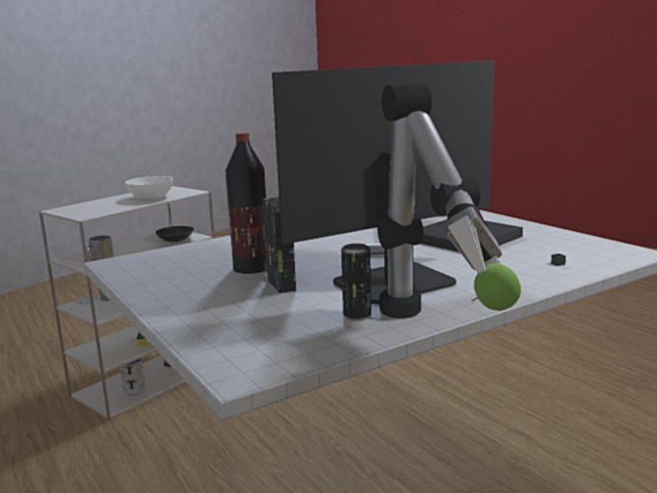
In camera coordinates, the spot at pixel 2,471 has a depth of 2.07 m.
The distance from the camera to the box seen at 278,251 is 1.30 m.
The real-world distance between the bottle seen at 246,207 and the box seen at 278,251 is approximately 0.17 m.
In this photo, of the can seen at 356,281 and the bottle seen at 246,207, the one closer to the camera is the can.
